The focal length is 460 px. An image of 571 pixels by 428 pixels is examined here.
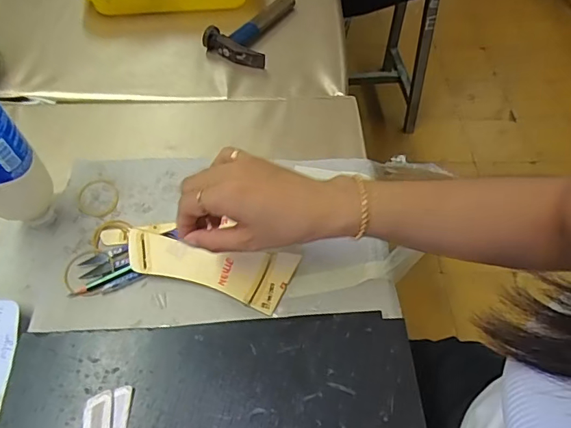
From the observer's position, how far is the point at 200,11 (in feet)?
2.119

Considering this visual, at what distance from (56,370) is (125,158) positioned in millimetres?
247

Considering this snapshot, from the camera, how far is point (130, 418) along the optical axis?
0.325 m

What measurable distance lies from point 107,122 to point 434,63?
1.347 metres

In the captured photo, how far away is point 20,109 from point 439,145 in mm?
1347

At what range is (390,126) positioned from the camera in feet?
5.179

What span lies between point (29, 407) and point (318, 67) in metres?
0.498

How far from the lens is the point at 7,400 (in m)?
0.331

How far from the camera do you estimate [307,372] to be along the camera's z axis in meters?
0.347

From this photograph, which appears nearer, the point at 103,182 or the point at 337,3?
the point at 103,182

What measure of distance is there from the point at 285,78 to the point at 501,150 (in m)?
1.174

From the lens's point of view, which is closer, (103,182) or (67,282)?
(67,282)

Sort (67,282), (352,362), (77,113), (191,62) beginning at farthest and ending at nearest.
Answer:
(191,62), (77,113), (67,282), (352,362)

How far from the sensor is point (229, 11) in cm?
66.5

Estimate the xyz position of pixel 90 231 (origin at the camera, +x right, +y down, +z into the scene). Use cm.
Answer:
(-19.4, 1.7, 45.9)

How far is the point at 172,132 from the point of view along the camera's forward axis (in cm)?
53.2

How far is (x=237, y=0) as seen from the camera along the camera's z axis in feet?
2.149

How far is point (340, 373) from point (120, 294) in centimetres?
21.2

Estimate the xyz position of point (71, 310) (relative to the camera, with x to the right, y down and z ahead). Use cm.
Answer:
(-19.2, 8.6, 41.2)

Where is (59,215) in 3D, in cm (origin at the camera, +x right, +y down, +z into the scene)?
(-23.2, 0.1, 47.0)

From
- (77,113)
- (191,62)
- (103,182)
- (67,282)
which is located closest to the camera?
(67,282)

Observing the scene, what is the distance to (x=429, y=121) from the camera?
152.9cm

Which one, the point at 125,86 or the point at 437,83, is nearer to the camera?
the point at 125,86
